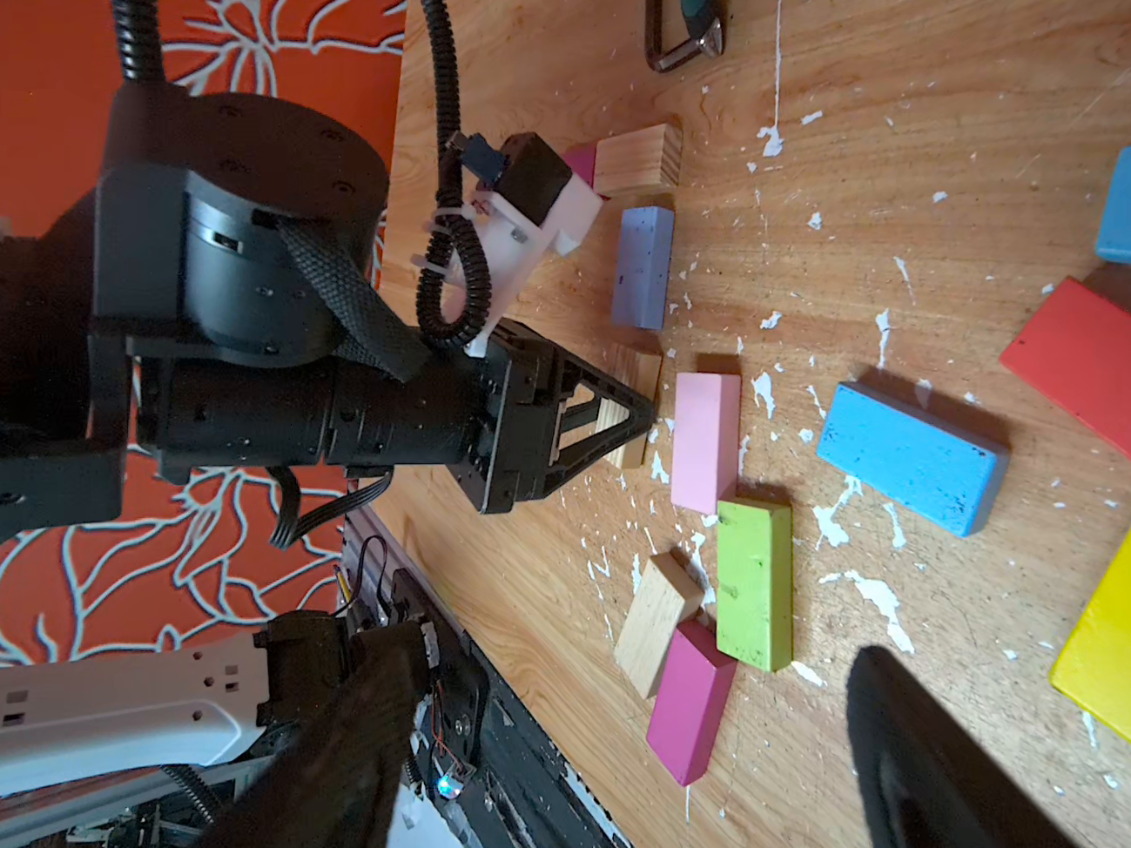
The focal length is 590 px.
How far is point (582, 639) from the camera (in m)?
0.361
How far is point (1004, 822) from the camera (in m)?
0.062
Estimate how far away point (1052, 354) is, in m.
0.172
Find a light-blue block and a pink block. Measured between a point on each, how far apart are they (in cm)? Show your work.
Light-blue block: at (890, 445), depth ≈ 20.7 cm
Pink block: at (698, 670), depth ≈ 26.8 cm
Difference in the image plane ≈ 12.2 cm
Depth difference = 26.8 − 20.7 = 6.1 cm
Straight-line distance = √(difference in the image plane² + depth difference²) = √(12.2² + 6.1²) = 13.6 cm
